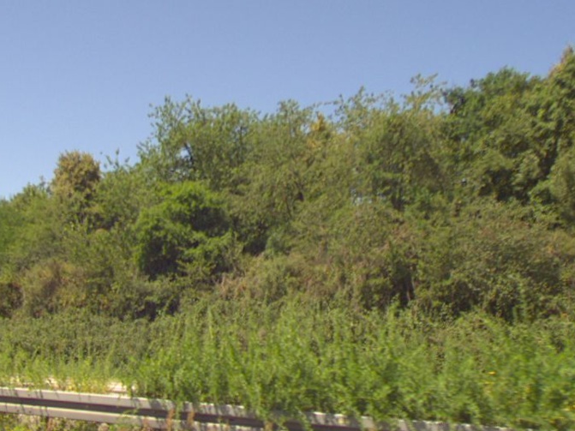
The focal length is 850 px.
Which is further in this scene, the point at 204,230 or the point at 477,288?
the point at 204,230

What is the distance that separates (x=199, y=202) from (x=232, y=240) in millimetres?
2626

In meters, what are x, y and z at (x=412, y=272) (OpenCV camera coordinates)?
(4.54, 2.14, 32.98)

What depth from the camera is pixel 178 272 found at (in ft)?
131

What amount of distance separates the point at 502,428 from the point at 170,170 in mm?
39169

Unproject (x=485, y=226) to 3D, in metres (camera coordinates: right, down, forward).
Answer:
(6.84, 0.46, 31.86)

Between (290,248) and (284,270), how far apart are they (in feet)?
5.67

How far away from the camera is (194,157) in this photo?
4513cm

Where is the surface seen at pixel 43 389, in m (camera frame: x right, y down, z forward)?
(-3.11, 2.14, 10.47)

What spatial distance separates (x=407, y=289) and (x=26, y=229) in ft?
110

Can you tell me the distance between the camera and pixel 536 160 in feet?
113

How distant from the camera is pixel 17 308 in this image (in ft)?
148

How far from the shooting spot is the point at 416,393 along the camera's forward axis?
696 cm

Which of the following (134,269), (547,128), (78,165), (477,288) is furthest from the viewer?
(78,165)

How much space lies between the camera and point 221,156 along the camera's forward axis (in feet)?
152

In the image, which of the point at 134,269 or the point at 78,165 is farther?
the point at 78,165

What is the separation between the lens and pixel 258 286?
36.0m

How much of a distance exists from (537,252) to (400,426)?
24.8 metres

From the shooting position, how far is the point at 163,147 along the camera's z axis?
44.6 m

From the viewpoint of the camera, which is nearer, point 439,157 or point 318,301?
point 318,301

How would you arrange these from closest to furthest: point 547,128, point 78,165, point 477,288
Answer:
point 477,288
point 547,128
point 78,165

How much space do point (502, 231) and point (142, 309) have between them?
1632 cm

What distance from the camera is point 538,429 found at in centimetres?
657
